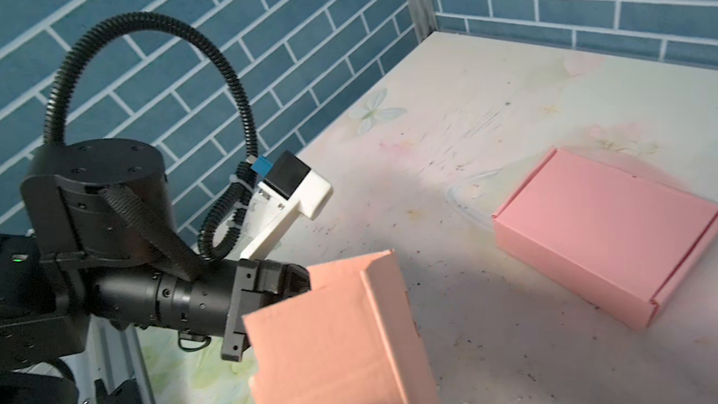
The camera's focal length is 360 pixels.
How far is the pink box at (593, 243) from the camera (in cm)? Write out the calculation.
Physical size ≈ 11.2 cm
Edges: (567, 287), (635, 175)
Size in pixels = √((635 − 567)² + (287 − 175)²) = 131 px
Depth = focal length × physical size / size in pixels = 360 × 11.2 / 131 = 30.8 cm
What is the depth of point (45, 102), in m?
0.466
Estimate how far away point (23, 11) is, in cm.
42.4
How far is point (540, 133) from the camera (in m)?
0.460
